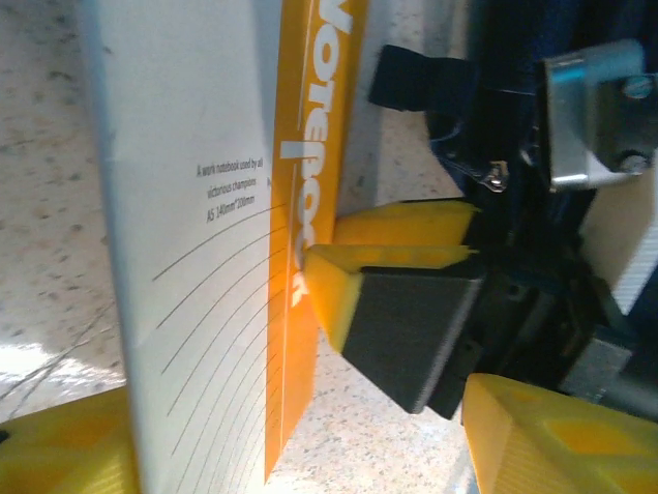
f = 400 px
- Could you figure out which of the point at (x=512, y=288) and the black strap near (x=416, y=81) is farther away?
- Farther: the black strap near (x=416, y=81)
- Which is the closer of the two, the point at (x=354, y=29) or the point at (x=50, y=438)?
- The point at (x=50, y=438) is nearer the lens.
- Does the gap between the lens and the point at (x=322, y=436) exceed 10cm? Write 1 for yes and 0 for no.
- 1
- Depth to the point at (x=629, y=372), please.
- That's 12.3cm.
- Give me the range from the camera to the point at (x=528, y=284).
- The point at (x=528, y=284) sits about 11.5cm away.
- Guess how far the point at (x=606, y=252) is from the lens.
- About 12.9cm.
